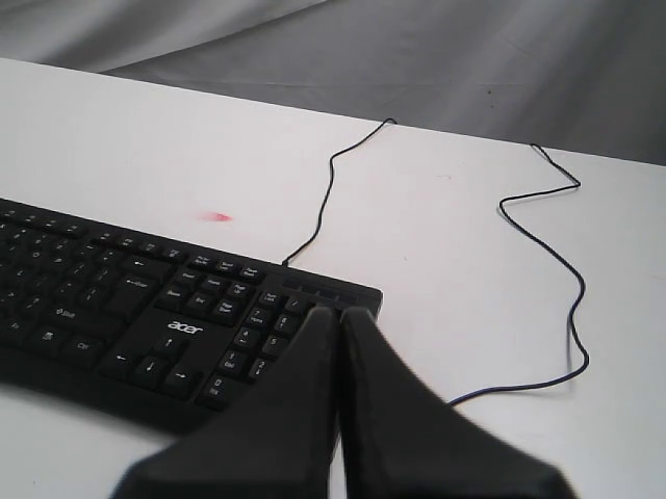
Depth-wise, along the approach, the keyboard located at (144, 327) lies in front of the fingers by 177 mm.
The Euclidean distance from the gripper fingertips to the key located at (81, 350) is 235 mm.
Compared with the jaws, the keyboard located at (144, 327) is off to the left.
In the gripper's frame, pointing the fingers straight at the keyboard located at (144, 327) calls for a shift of 116 mm to the left and 95 mm down.
